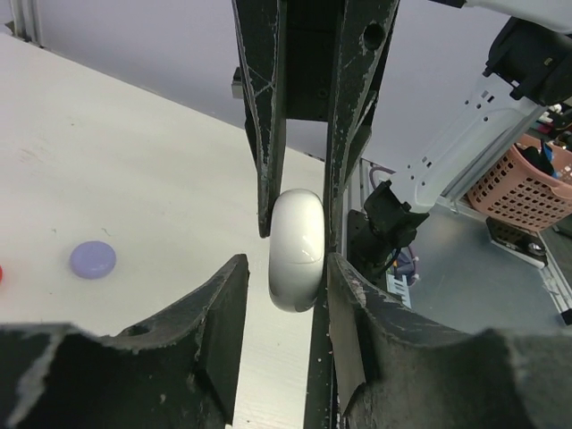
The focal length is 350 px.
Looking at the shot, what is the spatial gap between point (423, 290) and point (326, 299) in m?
0.200

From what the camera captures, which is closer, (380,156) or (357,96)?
(357,96)

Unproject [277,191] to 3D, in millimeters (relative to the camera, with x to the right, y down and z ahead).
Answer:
(-6, -9, 150)

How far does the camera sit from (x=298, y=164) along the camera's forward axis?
0.748m

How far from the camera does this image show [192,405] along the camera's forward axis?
6.5cm

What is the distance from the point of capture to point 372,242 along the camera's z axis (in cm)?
57.7

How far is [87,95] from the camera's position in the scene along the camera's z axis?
0.642m

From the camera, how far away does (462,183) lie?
2.803 feet

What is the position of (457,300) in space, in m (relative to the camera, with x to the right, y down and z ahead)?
(0.302, 0.158, 0.631)

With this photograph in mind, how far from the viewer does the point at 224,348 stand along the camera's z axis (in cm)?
9.0

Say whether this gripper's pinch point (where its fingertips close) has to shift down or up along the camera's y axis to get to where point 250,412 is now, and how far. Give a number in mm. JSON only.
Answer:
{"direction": "down", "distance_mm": 202}

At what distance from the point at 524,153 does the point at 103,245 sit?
90.3 cm

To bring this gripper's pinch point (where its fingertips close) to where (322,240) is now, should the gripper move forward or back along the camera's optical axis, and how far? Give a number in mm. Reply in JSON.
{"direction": "back", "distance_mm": 22}

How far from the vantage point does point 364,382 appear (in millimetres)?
71

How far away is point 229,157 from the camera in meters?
0.672

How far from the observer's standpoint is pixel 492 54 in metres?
0.406

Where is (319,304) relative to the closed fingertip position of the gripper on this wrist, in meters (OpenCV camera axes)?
(0.045, 0.116, 0.374)

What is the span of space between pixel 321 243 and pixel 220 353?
0.055 metres

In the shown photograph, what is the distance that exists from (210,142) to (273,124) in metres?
0.574

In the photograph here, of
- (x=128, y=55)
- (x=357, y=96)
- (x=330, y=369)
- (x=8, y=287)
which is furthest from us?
(x=128, y=55)

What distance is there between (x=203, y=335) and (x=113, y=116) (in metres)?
0.668

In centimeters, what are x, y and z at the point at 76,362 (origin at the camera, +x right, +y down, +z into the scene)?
(-2.1, 1.5, 3.4)

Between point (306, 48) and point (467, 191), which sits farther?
point (467, 191)

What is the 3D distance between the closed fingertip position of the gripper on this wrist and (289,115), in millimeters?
84

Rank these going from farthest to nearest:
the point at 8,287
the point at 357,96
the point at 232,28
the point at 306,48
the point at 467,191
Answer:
the point at 467,191 > the point at 232,28 > the point at 8,287 > the point at 306,48 > the point at 357,96

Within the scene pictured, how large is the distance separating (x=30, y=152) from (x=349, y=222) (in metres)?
0.526

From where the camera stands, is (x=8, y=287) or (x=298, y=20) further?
(x=8, y=287)
